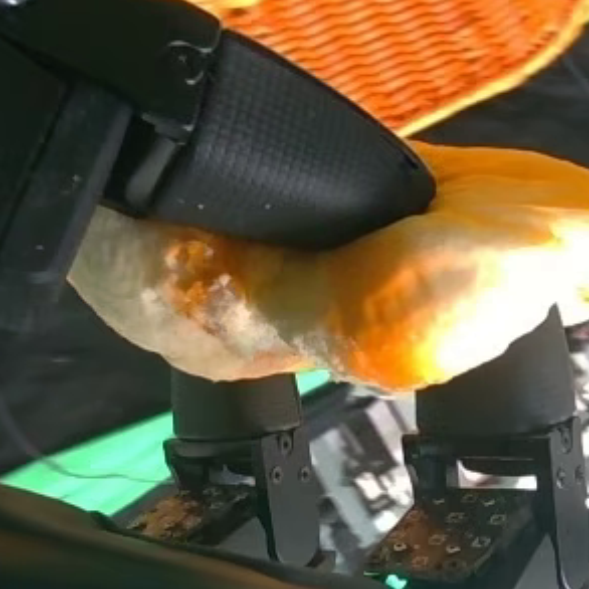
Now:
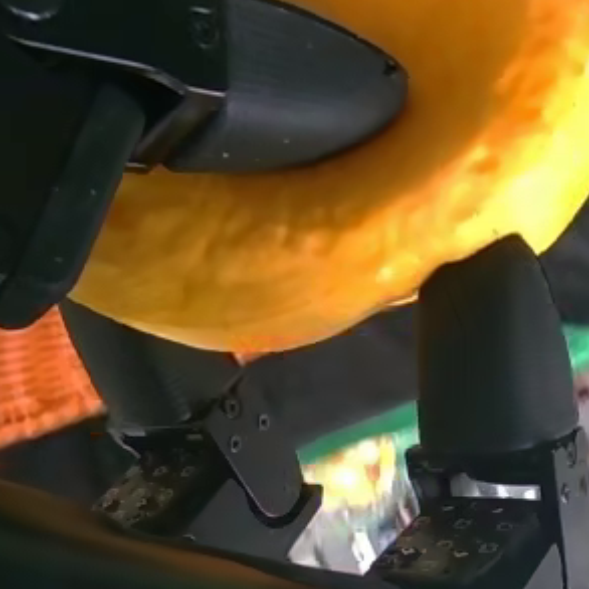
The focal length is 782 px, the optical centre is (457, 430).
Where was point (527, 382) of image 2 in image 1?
moved
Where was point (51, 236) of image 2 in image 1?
on the gripper
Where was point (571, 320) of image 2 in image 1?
out of view
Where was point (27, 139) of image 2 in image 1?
on the gripper
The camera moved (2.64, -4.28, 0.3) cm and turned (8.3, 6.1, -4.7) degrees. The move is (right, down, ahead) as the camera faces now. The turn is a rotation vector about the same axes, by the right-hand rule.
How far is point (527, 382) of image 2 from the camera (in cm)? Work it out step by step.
Match in image 1: it moved, so can't triangulate
Estimated depth ≈ 10.9 cm
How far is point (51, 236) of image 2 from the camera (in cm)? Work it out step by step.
Match in image 1: it moves with the camera, so can't triangulate
Estimated depth ≈ 6.4 cm
